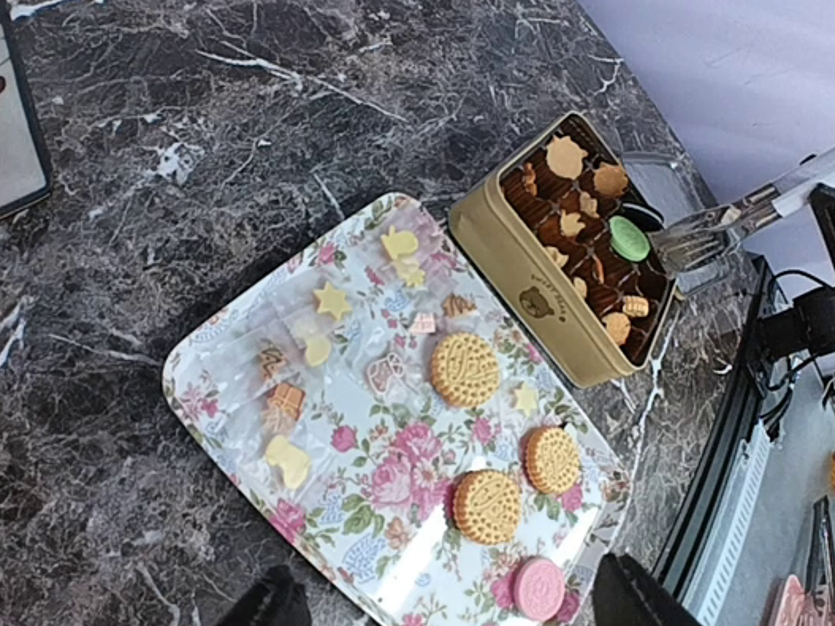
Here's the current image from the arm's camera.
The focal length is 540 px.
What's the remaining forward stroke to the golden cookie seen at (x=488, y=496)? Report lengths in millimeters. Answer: 179 mm
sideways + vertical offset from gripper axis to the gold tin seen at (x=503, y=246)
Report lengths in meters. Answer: Right 0.04 m, down 0.03 m
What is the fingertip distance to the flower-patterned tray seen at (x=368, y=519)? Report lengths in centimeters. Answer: 20 cm
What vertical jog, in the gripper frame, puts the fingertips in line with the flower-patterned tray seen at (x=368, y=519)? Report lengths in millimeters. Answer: Down 136 mm
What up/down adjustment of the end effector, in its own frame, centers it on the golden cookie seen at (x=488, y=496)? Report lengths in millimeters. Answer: Down 152 mm
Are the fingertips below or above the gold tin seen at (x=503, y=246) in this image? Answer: Below
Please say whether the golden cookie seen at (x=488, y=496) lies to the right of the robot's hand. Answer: Yep
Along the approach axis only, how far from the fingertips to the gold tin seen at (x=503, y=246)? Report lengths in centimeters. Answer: 30 cm
